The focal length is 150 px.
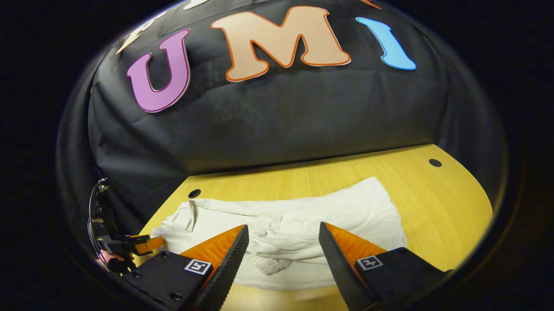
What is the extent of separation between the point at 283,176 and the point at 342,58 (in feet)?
1.523

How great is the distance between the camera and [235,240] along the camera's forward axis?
0.358ft

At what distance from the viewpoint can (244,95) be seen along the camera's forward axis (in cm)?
39.5

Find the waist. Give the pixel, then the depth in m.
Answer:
(268,262), 0.183 m

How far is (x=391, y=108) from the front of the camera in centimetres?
36.3

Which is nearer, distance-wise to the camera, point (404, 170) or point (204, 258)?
point (204, 258)

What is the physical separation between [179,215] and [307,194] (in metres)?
0.348

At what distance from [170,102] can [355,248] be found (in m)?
0.589

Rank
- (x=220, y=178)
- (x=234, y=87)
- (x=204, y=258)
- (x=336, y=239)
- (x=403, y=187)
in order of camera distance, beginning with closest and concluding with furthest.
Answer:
1. (x=204, y=258)
2. (x=336, y=239)
3. (x=403, y=187)
4. (x=234, y=87)
5. (x=220, y=178)

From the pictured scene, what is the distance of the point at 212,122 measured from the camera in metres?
0.438

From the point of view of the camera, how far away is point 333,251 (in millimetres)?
91

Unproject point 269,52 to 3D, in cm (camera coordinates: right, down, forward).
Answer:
(-2.3, -32.7, 32.3)

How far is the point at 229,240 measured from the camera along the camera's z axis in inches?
4.20

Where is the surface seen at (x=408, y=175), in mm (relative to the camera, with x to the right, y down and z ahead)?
(390, 60, 315)

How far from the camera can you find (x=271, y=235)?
0.725 ft

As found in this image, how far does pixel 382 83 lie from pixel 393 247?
0.487 m

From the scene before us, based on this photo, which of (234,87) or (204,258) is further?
(234,87)

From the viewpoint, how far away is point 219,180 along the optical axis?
1.757ft
